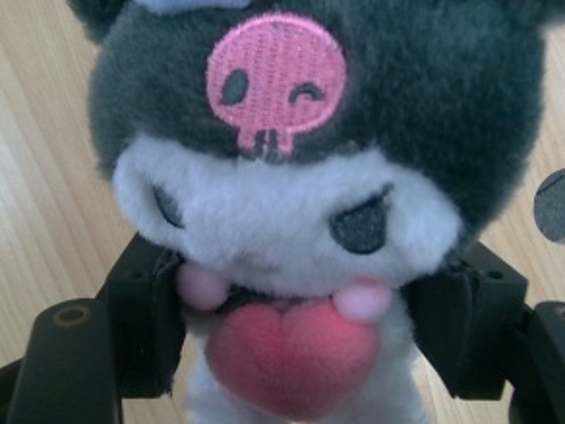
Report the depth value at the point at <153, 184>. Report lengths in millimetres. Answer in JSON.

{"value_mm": 69}

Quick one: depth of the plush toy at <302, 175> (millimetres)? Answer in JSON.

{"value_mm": 64}

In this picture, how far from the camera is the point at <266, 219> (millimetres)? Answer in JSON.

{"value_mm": 67}

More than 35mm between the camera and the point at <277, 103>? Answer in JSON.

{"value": true}

